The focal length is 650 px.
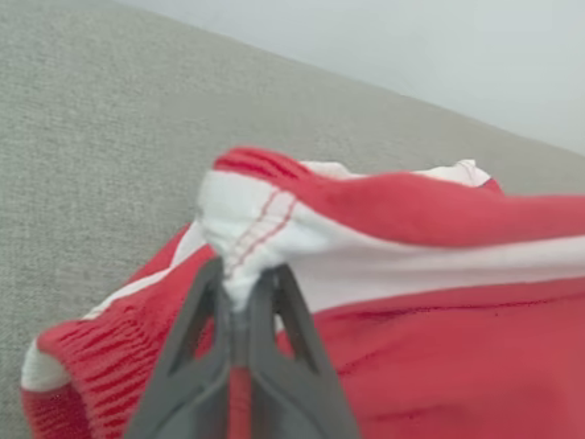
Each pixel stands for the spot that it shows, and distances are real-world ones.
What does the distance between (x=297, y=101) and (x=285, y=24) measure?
233 millimetres

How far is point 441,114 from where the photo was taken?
0.514m

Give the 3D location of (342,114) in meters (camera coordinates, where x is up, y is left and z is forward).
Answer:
(0.065, -0.031, 0.407)

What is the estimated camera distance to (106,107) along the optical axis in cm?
26.9

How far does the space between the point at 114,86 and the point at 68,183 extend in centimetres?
7.6

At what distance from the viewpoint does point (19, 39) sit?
0.276m

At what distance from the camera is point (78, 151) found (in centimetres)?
23.8

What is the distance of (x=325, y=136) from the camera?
366mm

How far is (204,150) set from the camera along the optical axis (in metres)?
0.283

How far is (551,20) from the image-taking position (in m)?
0.672

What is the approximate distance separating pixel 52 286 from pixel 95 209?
40 mm

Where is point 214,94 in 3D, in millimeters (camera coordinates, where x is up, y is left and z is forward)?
(64, 40, 331)

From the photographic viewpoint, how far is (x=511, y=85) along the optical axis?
71.5 cm
